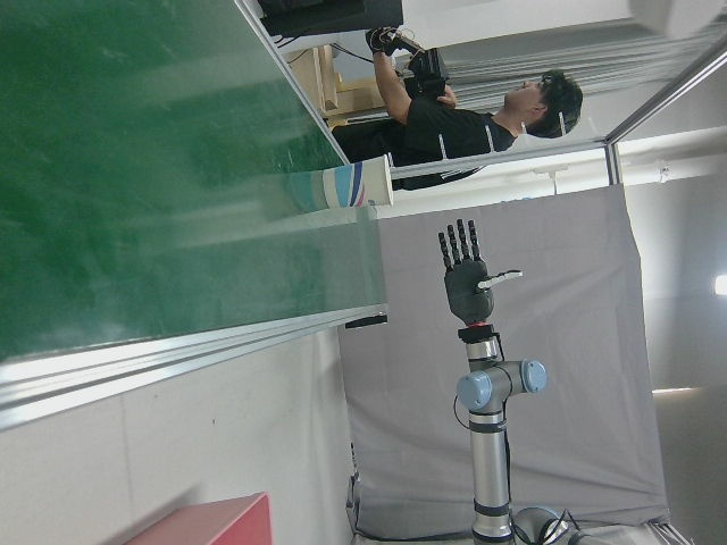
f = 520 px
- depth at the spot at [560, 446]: 1.56 meters.
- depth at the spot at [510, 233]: 1.59 meters.
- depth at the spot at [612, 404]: 1.54 meters.
